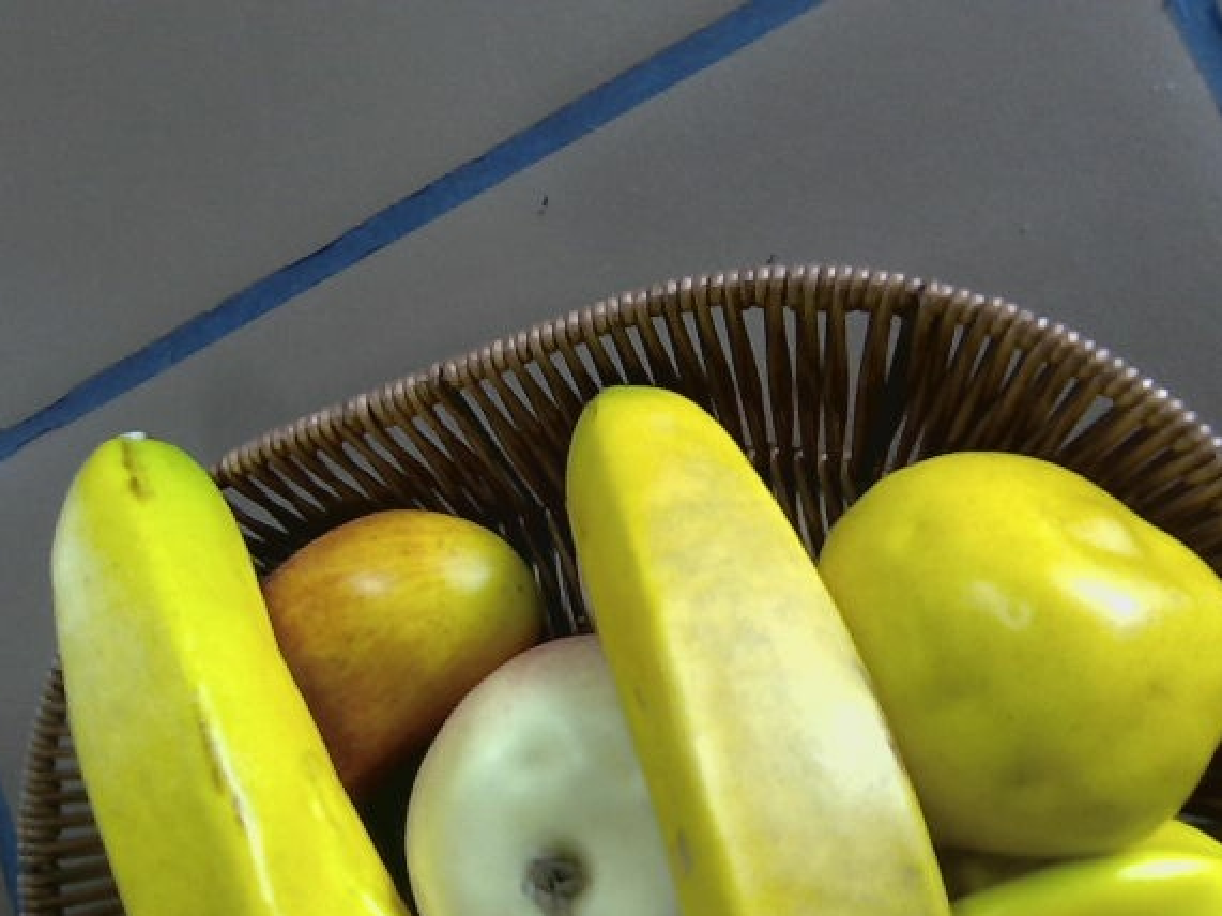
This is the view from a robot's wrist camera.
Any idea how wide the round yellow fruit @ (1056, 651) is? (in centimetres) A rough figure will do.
6 cm
